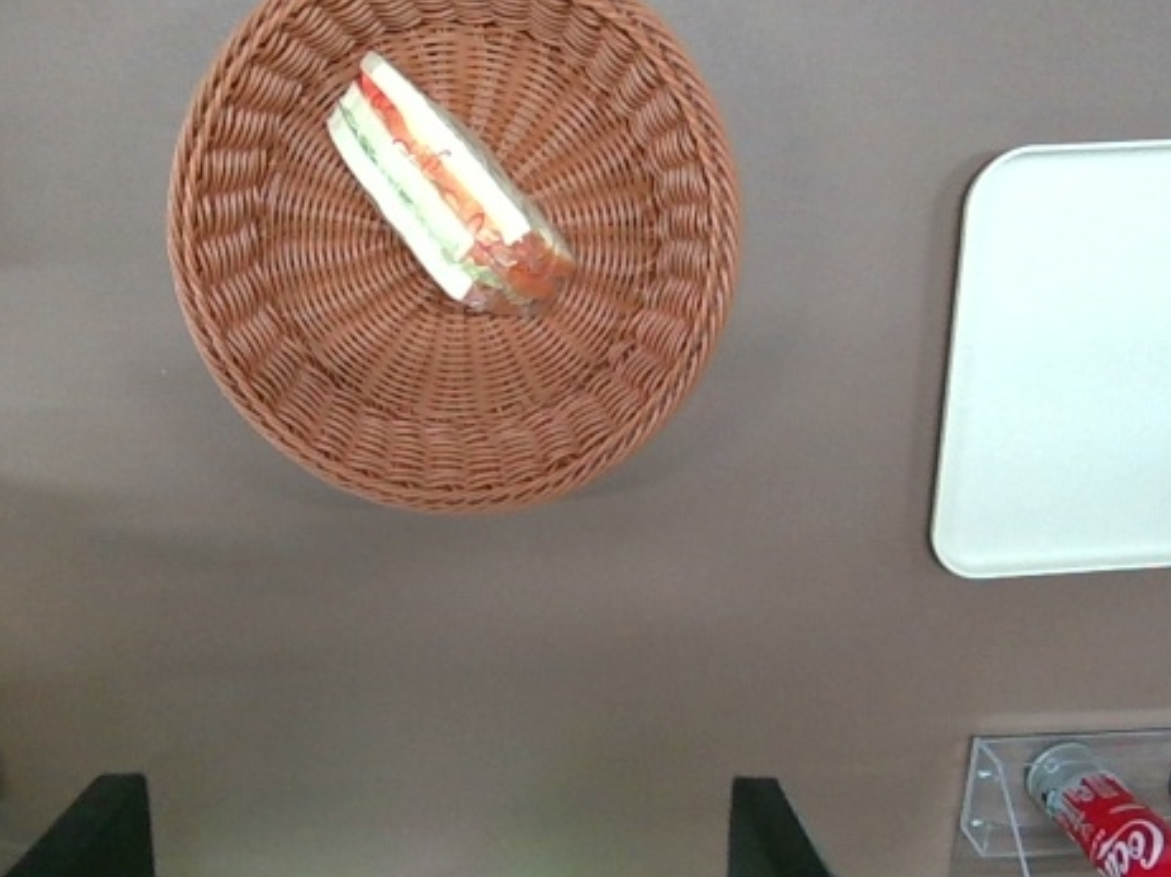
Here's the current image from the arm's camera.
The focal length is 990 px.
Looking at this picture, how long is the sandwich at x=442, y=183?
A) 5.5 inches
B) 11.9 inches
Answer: A)
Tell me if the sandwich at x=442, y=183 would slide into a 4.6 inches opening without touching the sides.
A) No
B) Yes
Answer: B)
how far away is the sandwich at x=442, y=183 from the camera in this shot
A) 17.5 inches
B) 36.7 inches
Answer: A)
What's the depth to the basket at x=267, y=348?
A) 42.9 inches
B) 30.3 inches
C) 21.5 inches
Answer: C)
